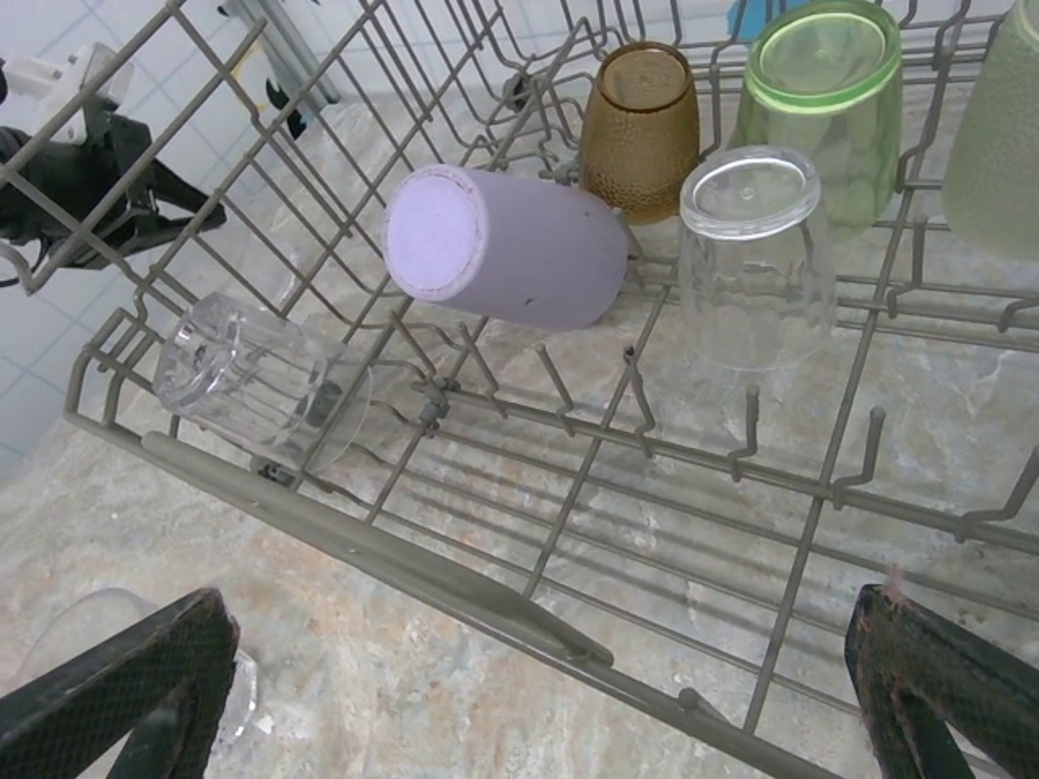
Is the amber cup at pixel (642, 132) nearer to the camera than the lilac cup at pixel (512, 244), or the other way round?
the lilac cup
